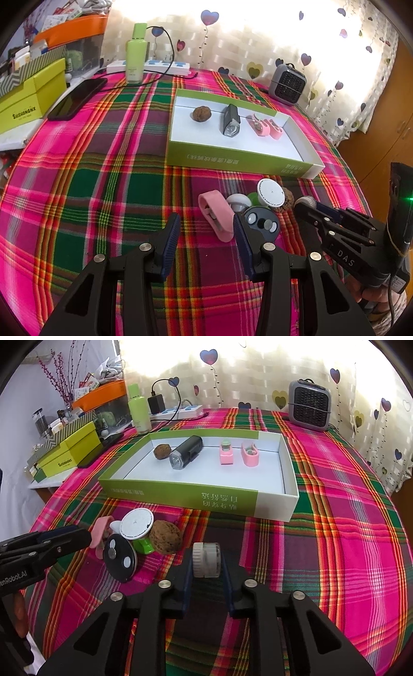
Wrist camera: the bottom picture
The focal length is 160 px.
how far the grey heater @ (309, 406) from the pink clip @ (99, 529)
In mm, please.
Roughly 484 millimeters in a straight line.
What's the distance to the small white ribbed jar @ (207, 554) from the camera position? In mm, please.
That's 110 millimeters.
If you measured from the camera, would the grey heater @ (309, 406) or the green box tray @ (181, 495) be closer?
The green box tray is closer.
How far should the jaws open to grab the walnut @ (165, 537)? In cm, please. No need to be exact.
I'd estimate 3 centimeters.
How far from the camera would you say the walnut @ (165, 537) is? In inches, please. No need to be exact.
5 inches or so.
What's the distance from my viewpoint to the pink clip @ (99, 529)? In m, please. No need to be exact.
Maybe 0.14 meters.
